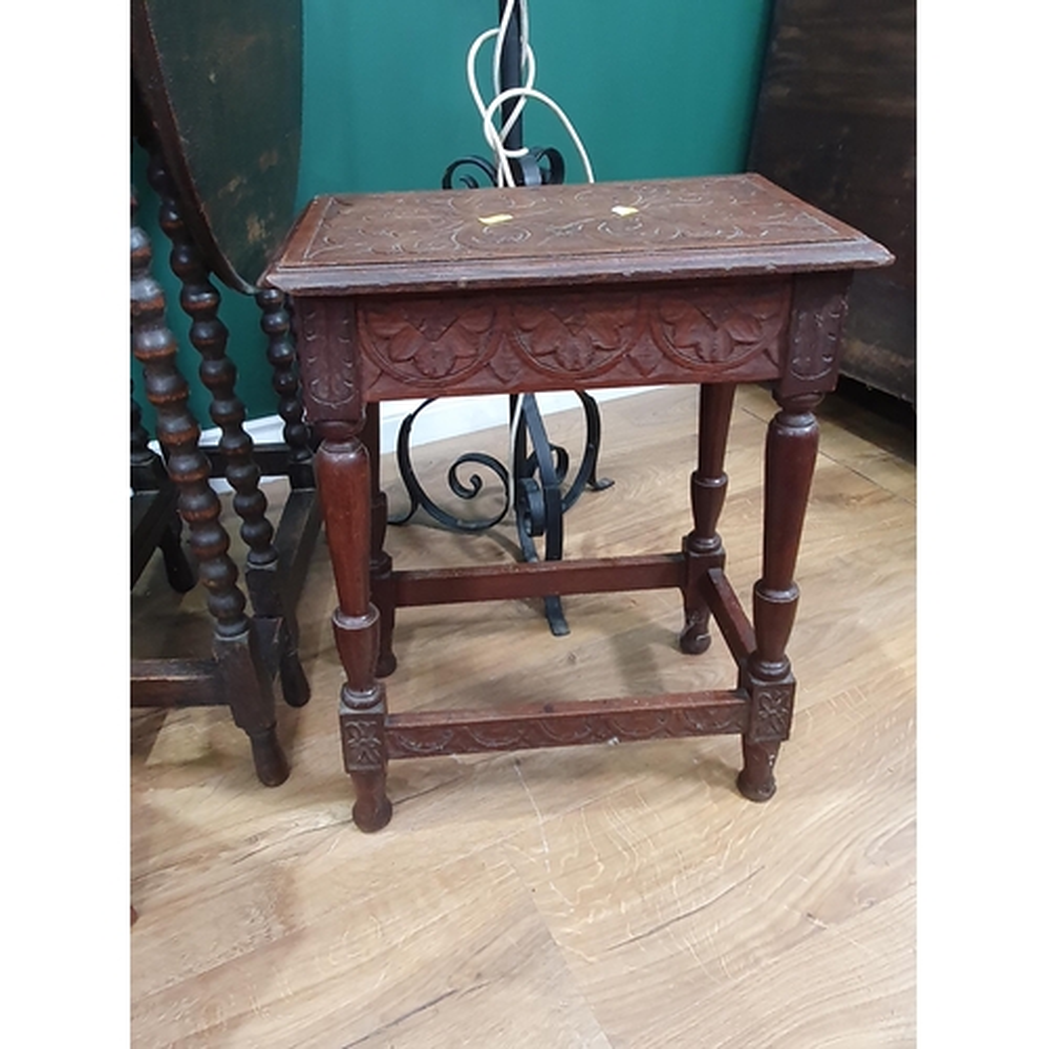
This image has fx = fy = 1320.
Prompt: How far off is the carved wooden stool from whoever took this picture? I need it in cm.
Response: About 102.9 cm.

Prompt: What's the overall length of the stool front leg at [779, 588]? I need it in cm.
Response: 35.9 cm.

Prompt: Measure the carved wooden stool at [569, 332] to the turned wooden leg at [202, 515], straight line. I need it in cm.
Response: It comes to 37.7 cm.

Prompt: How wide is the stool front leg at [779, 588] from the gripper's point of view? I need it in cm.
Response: It measures about 3.7 cm.

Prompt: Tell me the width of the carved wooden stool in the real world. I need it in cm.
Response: Around 45.5 cm, I'd say.

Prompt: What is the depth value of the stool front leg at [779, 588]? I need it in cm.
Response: I'd say 116.8 cm.

